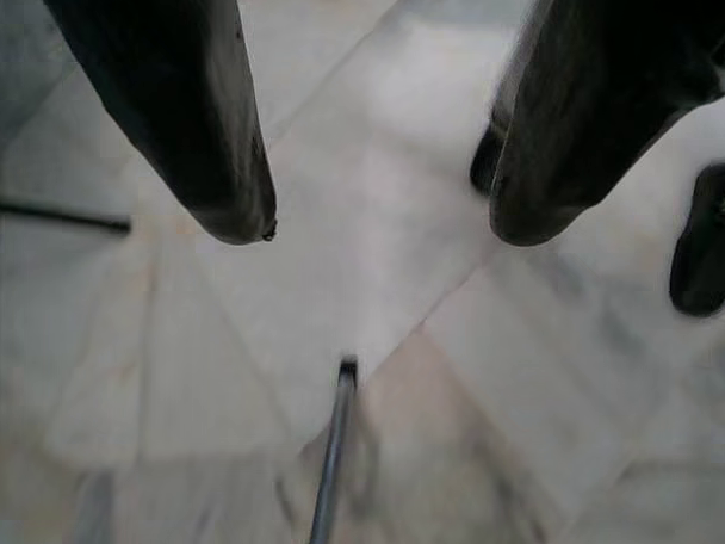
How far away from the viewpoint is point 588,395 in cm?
52.7

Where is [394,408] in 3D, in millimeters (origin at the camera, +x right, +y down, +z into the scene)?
(37, 161, 553)

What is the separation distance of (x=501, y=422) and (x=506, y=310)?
13.0 cm

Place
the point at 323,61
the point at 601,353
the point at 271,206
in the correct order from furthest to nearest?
the point at 323,61
the point at 601,353
the point at 271,206

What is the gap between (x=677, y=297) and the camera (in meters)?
0.530

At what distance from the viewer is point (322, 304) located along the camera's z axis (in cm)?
59.6

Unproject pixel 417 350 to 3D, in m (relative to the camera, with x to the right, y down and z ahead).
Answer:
(0.066, 0.094, 0.564)

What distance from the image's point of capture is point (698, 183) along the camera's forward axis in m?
0.533

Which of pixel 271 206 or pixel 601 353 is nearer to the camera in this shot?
pixel 271 206

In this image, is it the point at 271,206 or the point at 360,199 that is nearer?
the point at 271,206

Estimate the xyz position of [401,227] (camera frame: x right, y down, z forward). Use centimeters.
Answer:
(4.8, -5.6, 59.1)

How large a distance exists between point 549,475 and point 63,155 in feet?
2.857

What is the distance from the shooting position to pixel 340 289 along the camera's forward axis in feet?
1.950

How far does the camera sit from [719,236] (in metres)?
0.515

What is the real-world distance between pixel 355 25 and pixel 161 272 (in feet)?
1.403

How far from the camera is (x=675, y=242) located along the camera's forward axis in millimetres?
529

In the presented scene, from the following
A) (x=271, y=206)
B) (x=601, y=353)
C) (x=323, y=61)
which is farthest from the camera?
(x=323, y=61)

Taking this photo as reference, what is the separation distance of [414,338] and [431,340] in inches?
0.79

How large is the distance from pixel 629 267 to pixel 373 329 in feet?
1.006

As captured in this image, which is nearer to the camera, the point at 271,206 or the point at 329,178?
the point at 271,206

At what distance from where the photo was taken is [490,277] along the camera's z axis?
22.38 inches

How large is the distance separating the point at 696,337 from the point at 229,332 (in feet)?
1.822

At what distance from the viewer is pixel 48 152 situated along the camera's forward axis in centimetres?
80.0
